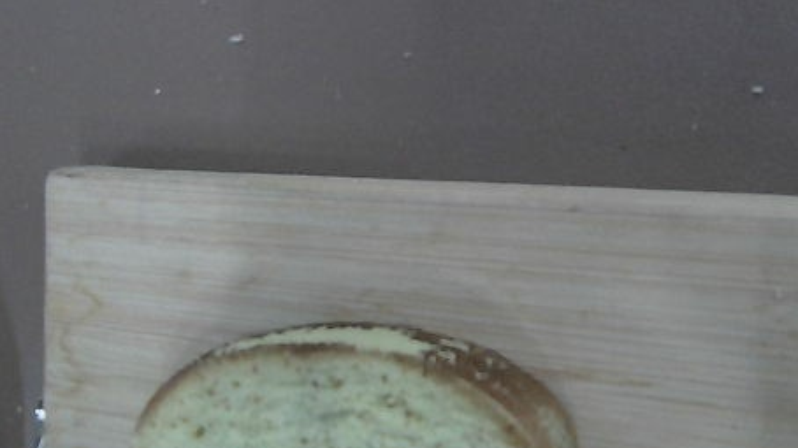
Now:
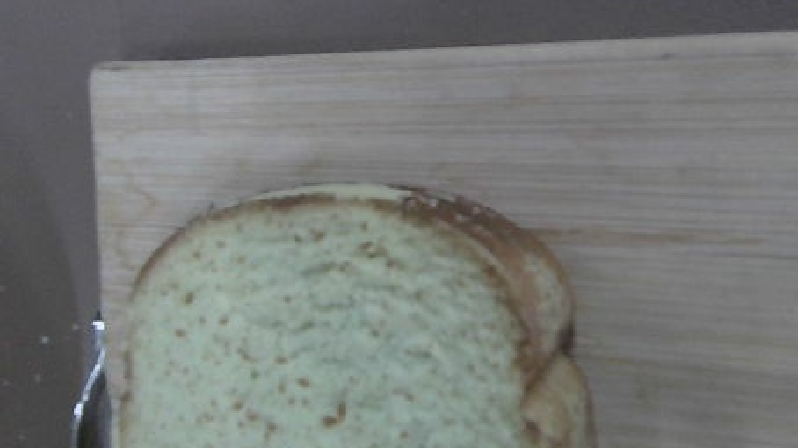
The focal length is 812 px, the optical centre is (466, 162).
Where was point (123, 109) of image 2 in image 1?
[76, 213]
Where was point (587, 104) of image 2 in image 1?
[503, 246]
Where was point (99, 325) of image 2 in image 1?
[41, 415]
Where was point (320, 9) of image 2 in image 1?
[268, 128]
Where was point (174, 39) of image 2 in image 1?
[130, 143]
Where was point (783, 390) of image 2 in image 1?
out of view
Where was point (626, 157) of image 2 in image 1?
[535, 297]
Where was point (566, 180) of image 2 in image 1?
[481, 314]
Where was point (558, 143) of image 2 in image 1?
[475, 279]
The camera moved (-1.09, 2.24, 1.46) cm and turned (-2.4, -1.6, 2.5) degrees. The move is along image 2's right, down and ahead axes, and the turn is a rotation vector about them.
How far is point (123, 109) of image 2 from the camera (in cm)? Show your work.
Match in image 1: (76, 213)
Lens distortion: small
Corrected for the turn = (76, 213) rotated by (2.4, 1.6, -2.5) degrees = (106, 195)
Shift in y = 195 − 109 = 86 px
Pixels from centre = 195 − 162 = 33 px
Depth = (focal length × move down − pixels from centre × move ahead) ÷ shift = (812 × 2.24 − 33 × 1.46) ÷ 86 = (1818.88 − 48.18) ÷ 86 = 1770.7 ÷ 86 = 20.6 cm
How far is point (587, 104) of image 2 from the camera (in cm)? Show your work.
Match in image 1: (503, 246)
Lens distortion: small
Corrected for the turn = (503, 246) rotated by (2.4, 1.6, -2.5) degrees = (528, 210)
Shift in y = 210 − 104 = 106 px
Pixels from centre = 210 − 162 = 48 px
Depth = (focal length × move down − pixels from centre × move ahead) ÷ shift = (812 × 2.24 − 48 × 1.46) ÷ 106 = (1818.88 − 70.08) ÷ 106 = 1748.8 ÷ 106 = 16.5 cm
